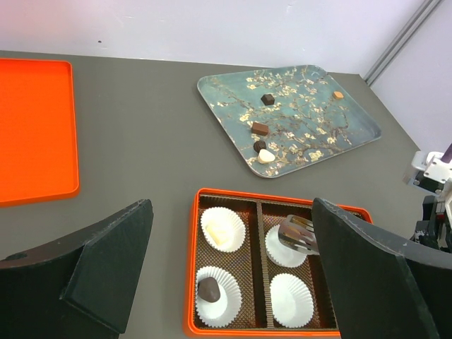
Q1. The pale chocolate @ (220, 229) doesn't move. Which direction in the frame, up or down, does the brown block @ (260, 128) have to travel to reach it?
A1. Down

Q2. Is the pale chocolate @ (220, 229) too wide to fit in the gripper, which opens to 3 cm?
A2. Yes

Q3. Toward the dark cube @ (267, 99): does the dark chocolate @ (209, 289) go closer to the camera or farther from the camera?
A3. Farther

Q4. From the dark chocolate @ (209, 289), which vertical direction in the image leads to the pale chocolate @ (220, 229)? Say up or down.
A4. Up

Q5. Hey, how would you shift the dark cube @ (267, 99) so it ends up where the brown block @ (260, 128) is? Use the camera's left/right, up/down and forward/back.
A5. Left by 2.6 cm, then down by 8.5 cm, then back by 7.6 cm

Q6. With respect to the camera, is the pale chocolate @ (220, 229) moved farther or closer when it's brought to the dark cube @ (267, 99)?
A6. Farther

